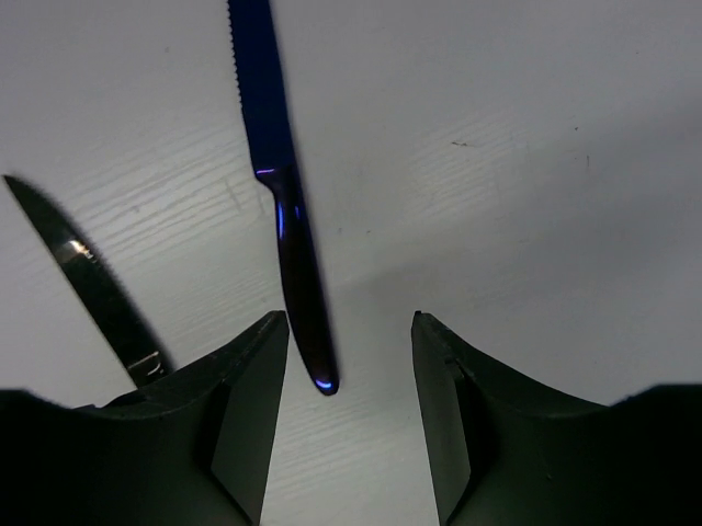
Q1. Should I tell a person facing the camera to turn to their left from the black knife at pixel (87, 279) to find the blue knife at pixel (281, 185)?
A1. yes

Q2. From the viewpoint of someone standing in front of the camera but facing toward the lens, on which side, left or right, does the blue knife at pixel (281, 185) sit relative to the black knife at pixel (87, 279)?
A2. left

